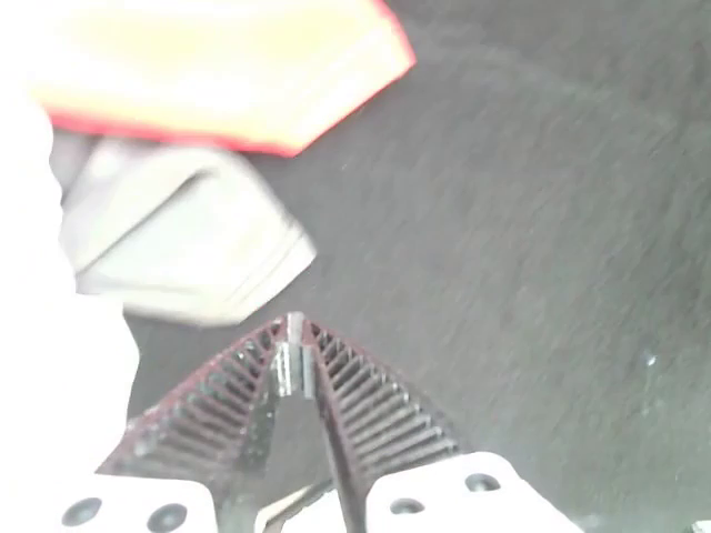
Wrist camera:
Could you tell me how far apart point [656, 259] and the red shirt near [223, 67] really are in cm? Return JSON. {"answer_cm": 19.2}
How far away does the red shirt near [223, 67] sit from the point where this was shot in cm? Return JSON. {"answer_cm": 15.4}
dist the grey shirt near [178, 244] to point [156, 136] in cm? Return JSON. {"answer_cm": 3.8}
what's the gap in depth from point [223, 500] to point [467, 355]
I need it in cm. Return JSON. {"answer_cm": 15.8}
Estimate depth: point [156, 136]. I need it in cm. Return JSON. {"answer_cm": 16.3}
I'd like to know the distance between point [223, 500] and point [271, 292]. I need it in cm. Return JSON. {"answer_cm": 12.8}
